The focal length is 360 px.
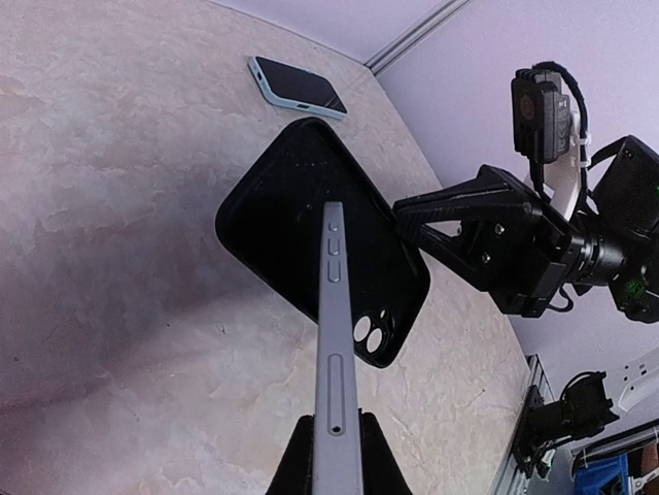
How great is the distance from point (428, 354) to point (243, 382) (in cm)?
22.7

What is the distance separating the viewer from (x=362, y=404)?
0.887 feet

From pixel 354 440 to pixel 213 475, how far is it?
0.14m

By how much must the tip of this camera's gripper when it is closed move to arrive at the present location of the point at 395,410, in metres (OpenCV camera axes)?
(0.056, 0.091, 0.199)

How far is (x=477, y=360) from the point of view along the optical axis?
0.45m

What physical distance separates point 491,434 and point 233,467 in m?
0.36

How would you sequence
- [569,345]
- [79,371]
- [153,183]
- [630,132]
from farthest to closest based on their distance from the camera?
[569,345]
[630,132]
[153,183]
[79,371]

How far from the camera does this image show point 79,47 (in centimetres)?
21.7

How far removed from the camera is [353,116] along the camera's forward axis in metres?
0.52

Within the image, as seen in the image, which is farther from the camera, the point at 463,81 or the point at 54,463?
the point at 463,81

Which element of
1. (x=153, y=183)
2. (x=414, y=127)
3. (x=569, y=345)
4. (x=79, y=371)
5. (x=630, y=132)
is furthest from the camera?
(x=414, y=127)

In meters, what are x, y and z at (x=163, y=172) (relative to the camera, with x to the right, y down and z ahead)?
(-0.119, -0.053, 0.235)

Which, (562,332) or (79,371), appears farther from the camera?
(562,332)

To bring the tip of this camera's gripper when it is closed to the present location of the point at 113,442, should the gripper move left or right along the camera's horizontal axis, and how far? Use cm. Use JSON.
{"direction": "left", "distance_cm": 10.8}

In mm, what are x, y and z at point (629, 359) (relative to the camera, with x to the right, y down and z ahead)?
(612, 227, 544)

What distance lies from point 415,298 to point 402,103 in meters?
0.65

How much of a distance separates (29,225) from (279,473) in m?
0.19

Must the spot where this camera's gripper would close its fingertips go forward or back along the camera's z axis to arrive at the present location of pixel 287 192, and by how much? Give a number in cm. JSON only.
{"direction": "forward", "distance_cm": 6.2}

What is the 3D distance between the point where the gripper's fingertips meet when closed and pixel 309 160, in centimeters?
11.5

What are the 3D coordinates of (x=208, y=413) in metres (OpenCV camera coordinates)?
(-0.069, 0.093, 0.184)

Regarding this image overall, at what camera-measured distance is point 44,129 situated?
0.18 meters

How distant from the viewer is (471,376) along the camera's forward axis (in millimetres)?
416

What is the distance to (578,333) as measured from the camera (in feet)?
2.00

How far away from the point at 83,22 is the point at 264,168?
27.1 cm

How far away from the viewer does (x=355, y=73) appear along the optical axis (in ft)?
2.07

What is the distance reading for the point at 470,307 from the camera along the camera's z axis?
0.51m

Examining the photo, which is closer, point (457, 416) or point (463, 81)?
point (457, 416)
